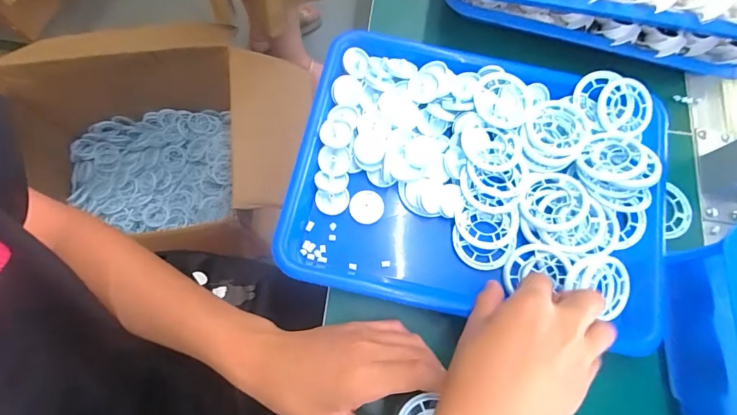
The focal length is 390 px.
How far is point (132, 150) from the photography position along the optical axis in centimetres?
102.6

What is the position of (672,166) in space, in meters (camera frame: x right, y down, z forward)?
(0.306, -0.041, 0.396)

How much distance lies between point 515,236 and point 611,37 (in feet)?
0.763

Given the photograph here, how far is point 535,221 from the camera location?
35.3cm

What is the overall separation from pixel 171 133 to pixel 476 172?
0.905 m

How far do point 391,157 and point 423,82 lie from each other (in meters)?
0.081

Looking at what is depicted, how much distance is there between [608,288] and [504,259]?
0.094 meters

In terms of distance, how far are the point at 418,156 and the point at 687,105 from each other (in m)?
0.304

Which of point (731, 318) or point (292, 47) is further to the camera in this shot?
point (292, 47)

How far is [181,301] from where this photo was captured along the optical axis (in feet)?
1.078

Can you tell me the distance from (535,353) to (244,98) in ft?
2.689

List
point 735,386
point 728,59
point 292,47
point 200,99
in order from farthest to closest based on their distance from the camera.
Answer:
point 292,47 > point 200,99 > point 728,59 > point 735,386

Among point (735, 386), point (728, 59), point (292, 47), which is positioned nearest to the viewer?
point (735, 386)

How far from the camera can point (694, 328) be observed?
0.319 metres

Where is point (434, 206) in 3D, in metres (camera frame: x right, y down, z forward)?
(0.060, -0.001, 0.362)

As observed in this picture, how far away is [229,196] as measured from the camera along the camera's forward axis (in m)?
1.000

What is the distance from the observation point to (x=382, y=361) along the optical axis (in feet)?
0.930

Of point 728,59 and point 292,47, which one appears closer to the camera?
point 728,59

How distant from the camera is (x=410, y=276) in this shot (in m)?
0.364

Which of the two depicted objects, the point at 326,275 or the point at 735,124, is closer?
the point at 326,275

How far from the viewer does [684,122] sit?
418 mm

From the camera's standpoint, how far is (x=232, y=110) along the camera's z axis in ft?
2.952

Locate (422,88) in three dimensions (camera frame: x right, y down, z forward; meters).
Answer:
(0.052, -0.115, 0.382)
